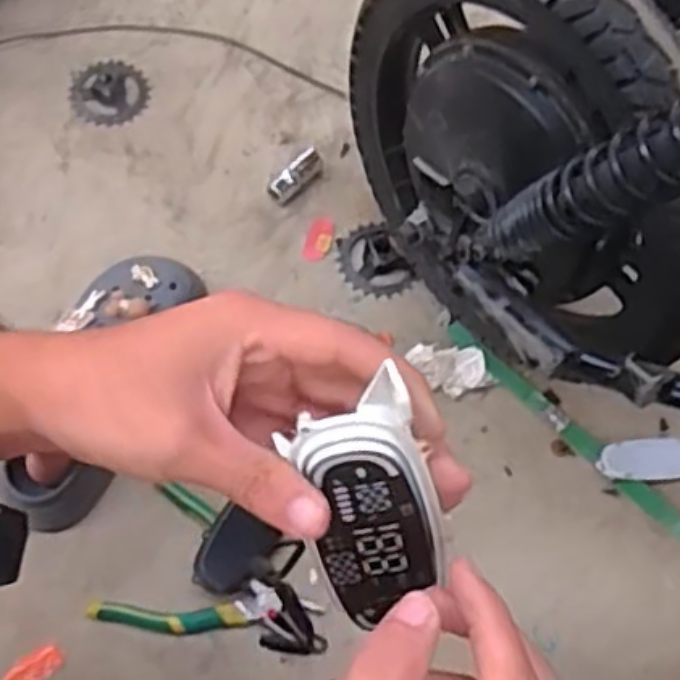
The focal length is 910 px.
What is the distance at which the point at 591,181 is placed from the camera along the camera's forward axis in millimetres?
538

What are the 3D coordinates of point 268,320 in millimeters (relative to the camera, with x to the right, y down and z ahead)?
(-25, -7, 320)

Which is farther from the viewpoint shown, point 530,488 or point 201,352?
point 530,488

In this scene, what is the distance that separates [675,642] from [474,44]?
1.787ft

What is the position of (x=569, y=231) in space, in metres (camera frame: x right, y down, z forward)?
(0.141, -0.066, 0.565)

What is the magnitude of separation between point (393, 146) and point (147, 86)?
32.5 centimetres

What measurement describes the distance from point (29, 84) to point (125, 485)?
47.8 centimetres

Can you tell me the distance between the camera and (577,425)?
2.903ft

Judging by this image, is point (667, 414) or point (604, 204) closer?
point (604, 204)

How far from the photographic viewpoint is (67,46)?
1032mm

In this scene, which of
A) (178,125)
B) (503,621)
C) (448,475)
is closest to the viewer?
(503,621)

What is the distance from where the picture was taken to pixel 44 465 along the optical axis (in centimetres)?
78.5

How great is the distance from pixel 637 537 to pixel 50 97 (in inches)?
29.97

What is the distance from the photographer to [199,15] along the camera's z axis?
1.062m

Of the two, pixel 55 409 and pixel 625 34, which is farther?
pixel 625 34

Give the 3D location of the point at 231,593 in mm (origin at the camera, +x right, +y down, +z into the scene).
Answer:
(-93, 219, 778)

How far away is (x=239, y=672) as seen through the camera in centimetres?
77.4

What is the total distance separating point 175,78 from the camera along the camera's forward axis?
3.367 ft

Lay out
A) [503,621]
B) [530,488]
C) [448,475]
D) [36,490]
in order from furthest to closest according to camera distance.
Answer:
1. [530,488]
2. [36,490]
3. [448,475]
4. [503,621]

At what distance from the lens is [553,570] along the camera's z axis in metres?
0.842

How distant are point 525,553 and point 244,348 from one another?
59.7 cm

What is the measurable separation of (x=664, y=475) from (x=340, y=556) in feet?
1.987

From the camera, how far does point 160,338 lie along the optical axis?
32.5 cm
